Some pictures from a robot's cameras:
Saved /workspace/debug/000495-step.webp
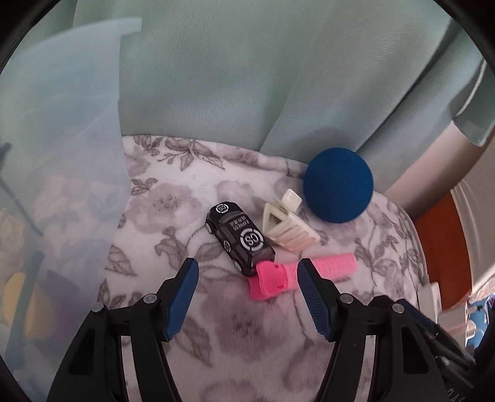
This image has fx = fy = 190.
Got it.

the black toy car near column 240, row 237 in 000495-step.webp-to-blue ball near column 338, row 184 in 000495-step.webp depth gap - 2 cm.
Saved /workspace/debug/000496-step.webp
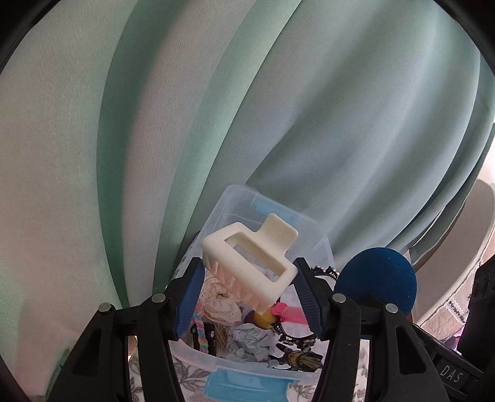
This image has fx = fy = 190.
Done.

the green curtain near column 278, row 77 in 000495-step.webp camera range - 15 cm.
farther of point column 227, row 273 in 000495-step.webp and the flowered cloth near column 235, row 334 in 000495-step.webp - Point column 227, row 273 in 000495-step.webp.
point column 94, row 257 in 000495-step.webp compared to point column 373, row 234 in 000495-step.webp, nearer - Point column 94, row 257 in 000495-step.webp.
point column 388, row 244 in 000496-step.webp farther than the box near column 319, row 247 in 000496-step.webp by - 9 cm.
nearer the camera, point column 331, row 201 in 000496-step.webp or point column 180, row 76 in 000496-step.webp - Point column 180, row 76 in 000496-step.webp.
